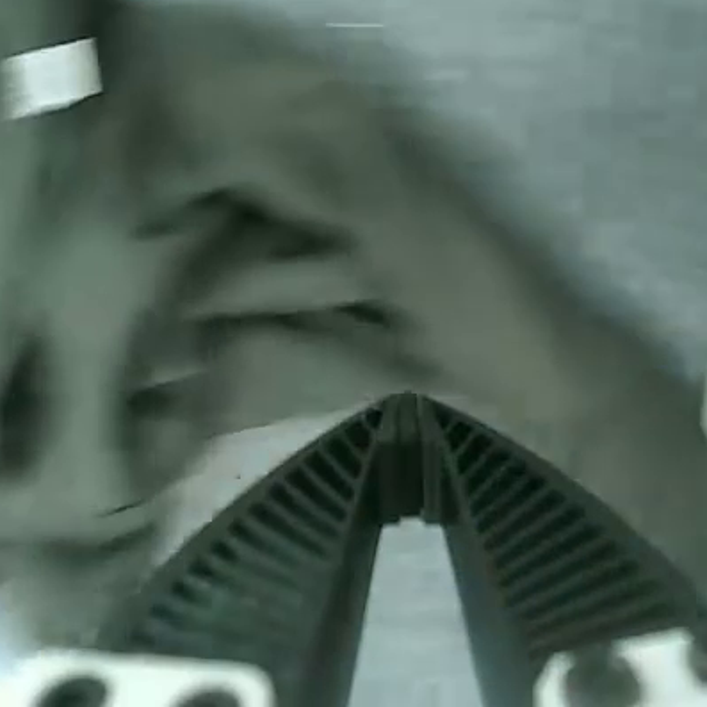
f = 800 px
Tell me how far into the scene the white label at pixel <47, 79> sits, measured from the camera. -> It's roughly 198 mm from the lens.
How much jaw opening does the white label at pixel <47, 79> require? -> Around 15 mm, I'd say.
